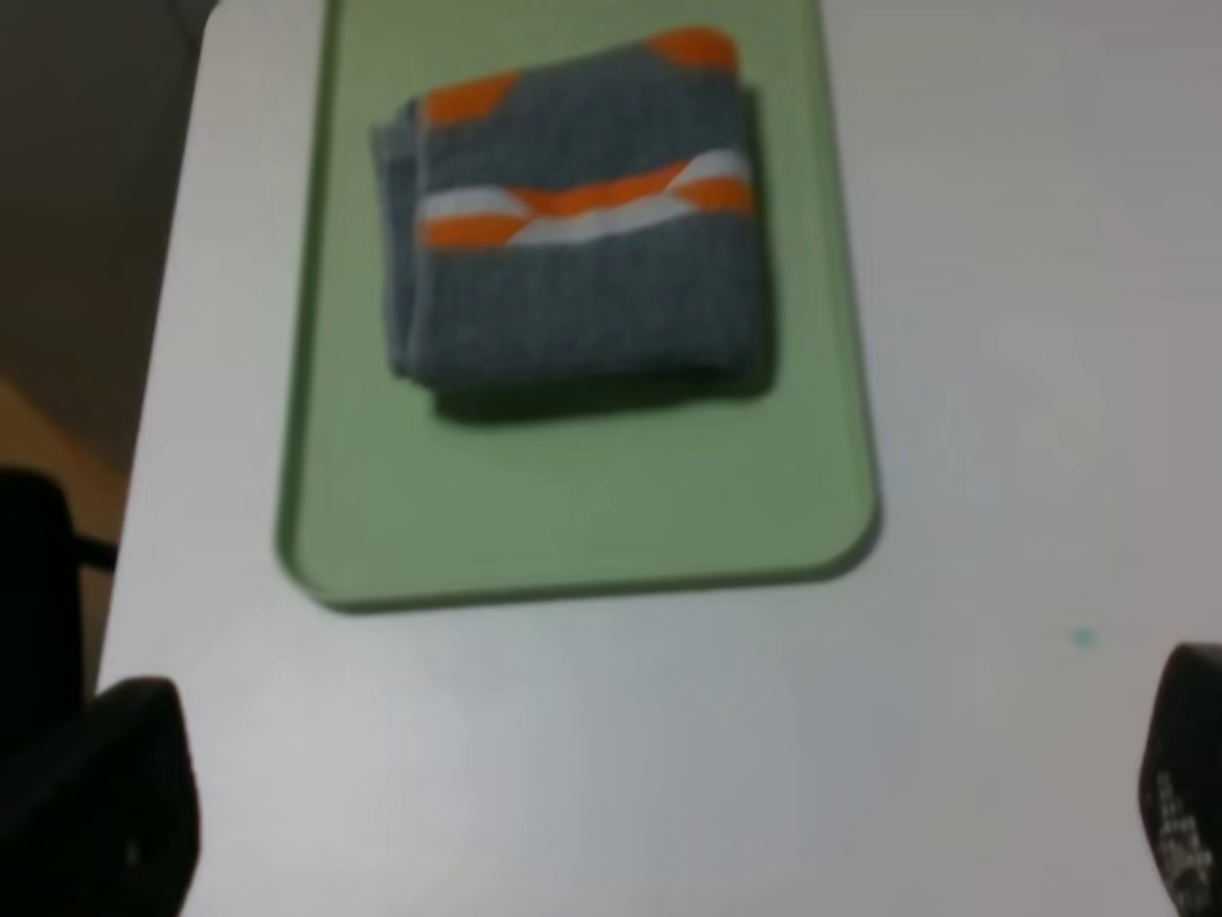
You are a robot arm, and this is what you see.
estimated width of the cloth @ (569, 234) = 173mm
